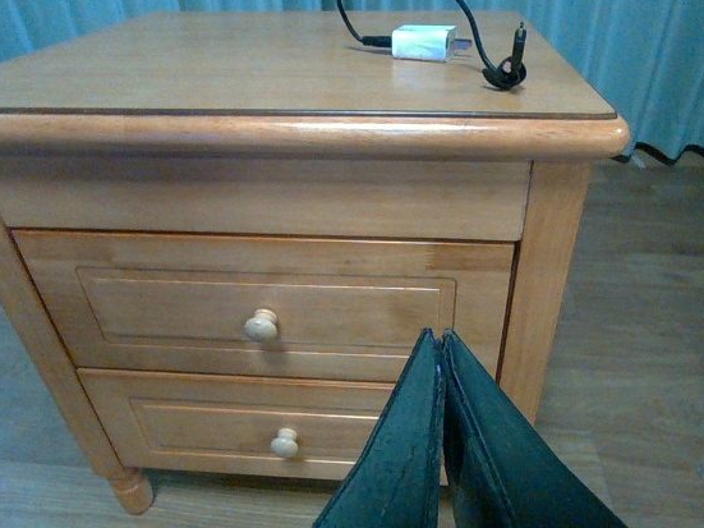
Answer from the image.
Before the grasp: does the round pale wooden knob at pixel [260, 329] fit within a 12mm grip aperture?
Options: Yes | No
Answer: No
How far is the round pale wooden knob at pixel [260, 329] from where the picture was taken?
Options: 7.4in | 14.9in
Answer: 14.9in
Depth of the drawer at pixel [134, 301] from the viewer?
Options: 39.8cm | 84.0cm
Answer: 39.8cm
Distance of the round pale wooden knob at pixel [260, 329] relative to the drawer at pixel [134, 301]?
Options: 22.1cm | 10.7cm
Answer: 10.7cm
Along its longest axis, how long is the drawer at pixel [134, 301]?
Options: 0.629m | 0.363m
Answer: 0.363m
